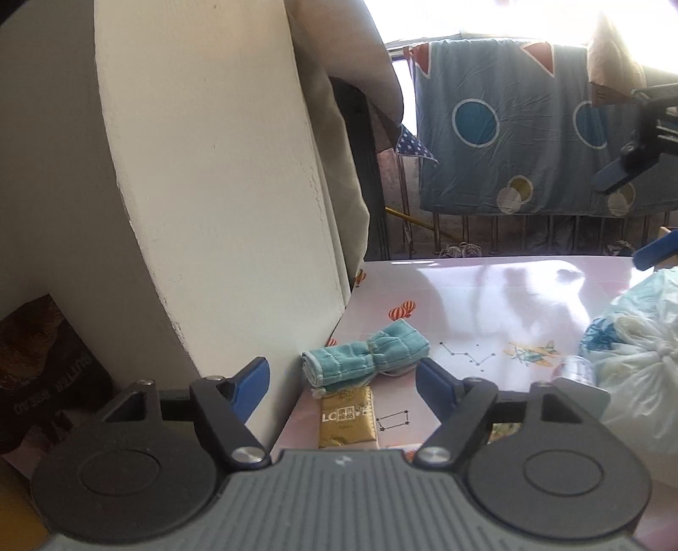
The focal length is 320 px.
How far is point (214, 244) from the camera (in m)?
0.249
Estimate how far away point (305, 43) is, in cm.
38.3
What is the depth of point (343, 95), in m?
0.592
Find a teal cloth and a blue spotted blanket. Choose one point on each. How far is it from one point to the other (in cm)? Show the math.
Teal cloth: at (396, 347), depth ≈ 35.9 cm
Blue spotted blanket: at (507, 117), depth ≈ 108.3 cm
Difference in the image plane ≈ 102.0 cm
Depth difference = 108.3 - 35.9 = 72.4 cm
Straight-line distance = sqrt(difference in the image plane^2 + depth difference^2) = sqrt(102.0^2 + 72.4^2) = 125.1 cm
